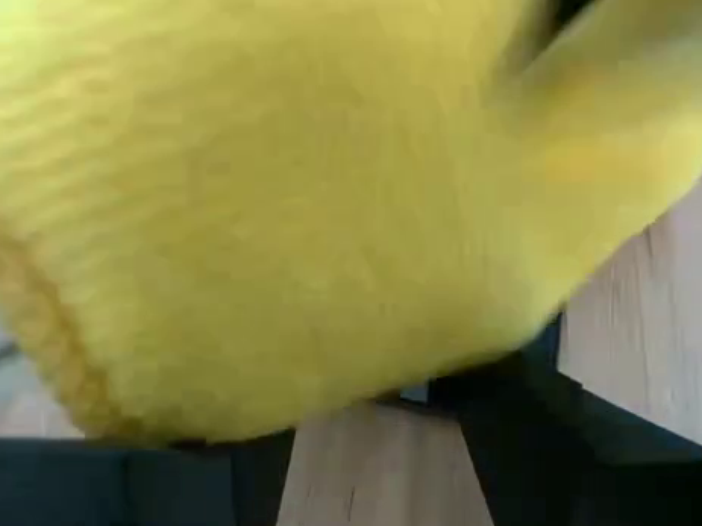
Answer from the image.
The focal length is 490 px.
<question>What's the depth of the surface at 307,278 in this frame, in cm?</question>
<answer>roughly 7 cm</answer>
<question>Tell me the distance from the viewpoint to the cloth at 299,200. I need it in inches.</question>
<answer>roughly 3 in</answer>
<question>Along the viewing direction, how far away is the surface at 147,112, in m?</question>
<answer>roughly 0.06 m</answer>
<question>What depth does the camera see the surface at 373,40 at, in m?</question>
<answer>roughly 0.06 m</answer>
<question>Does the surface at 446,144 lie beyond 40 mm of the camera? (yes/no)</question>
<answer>yes</answer>
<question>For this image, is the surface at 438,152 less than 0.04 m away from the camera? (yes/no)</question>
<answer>no</answer>
